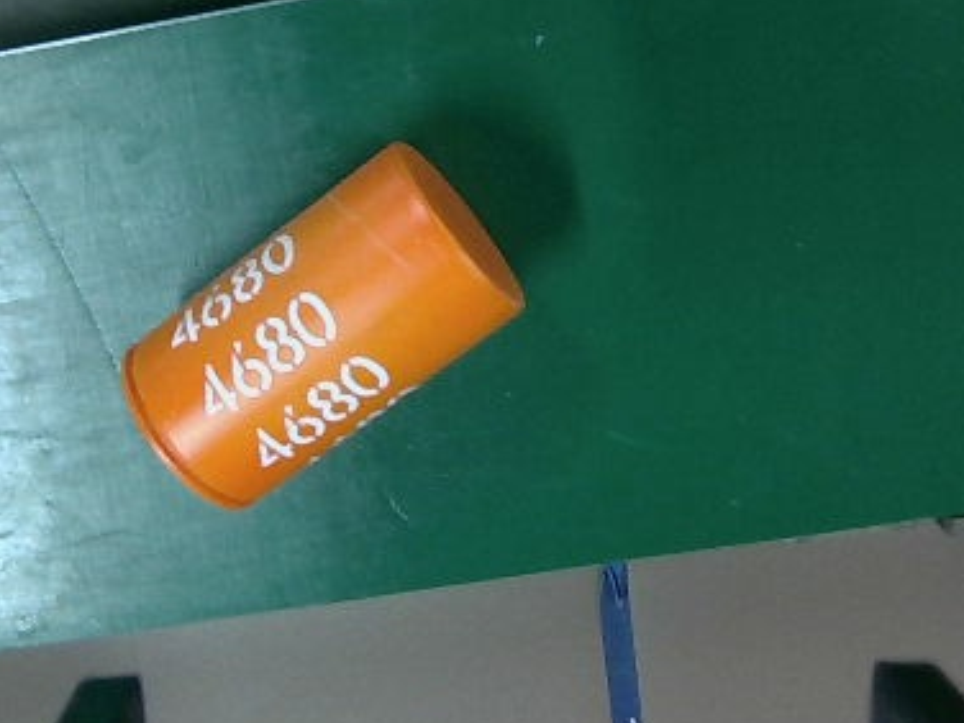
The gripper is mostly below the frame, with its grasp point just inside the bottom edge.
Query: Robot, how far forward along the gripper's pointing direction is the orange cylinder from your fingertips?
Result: About 88 mm
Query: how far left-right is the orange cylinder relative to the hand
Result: Left by 18 mm
